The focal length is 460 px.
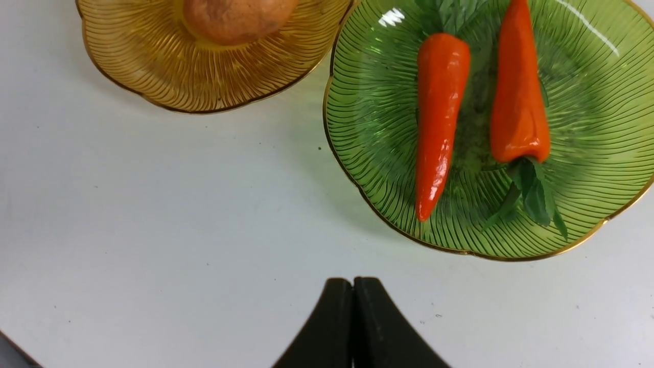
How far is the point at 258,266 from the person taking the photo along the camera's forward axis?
38.1 centimetres

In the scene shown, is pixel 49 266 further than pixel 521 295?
Yes

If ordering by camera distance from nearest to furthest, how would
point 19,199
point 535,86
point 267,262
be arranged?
point 535,86 → point 267,262 → point 19,199

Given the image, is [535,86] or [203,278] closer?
[535,86]

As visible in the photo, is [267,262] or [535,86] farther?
[267,262]

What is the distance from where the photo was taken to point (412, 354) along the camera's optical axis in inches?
3.14

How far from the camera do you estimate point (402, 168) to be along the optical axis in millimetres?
370

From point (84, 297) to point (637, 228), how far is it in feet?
1.478

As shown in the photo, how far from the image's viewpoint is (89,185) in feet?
1.359

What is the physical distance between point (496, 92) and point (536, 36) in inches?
2.68

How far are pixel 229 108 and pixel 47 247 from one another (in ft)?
0.695

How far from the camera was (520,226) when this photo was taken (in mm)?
339

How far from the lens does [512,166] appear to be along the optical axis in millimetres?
340

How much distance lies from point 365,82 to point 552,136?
154mm

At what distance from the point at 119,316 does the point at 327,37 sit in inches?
11.40

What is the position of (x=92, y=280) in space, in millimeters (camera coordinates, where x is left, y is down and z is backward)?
(209, 76, -400)

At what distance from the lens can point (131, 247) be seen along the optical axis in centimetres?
39.9

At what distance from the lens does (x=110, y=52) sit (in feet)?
1.297

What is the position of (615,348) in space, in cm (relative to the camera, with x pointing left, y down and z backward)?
(-20.4, 11.4, -33.9)

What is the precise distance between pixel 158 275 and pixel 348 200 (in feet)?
0.566

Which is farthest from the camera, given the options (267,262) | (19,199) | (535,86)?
(19,199)

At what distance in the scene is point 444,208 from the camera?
0.360 metres

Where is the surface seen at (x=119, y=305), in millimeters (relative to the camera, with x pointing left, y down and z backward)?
(184, 95, -393)
